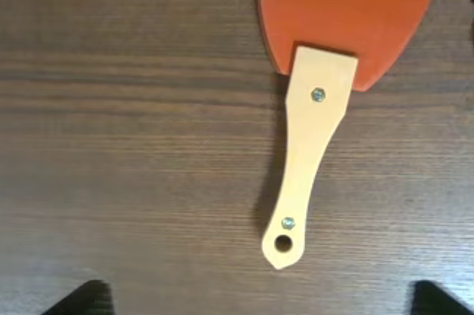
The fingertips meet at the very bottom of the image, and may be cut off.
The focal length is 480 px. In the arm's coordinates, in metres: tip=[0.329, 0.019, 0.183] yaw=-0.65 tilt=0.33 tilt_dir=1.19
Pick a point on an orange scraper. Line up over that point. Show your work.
Orange scraper: pixel (343, 3)
Going straight down, the gripper lands at: (283, 157)
Error right in the picture: about 0.032 m
Error up in the picture: about 0.086 m
Picture right, in the arm's axes = (cos(yaw), sin(yaw)) = (cos(-0.65), sin(-0.65)) = (0.796, -0.605)
Picture up, in the arm's axes = (-sin(yaw), cos(yaw)) = (0.605, 0.796)
Move = error right * picture right + error up * picture up = 0.032 * (0.796, -0.605) + 0.086 * (0.605, 0.796) = (0.078, 0.049) m
New position = tip + move = (0.329, 0.019) + (0.078, 0.049) = (0.407, 0.068) m
Distance to move = sqrt(0.078^2 + 0.049^2) = 0.092 m
Lined up to begin with (within 0.02 m)? 0.092 >= 0.02, so no
